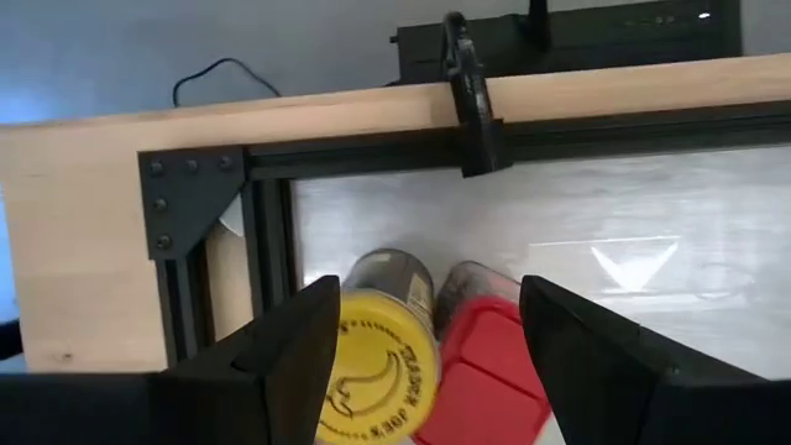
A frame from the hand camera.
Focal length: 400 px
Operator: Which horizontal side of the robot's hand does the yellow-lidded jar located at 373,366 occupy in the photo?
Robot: Left.
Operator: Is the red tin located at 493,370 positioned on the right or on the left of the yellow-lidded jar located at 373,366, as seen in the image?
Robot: Right.
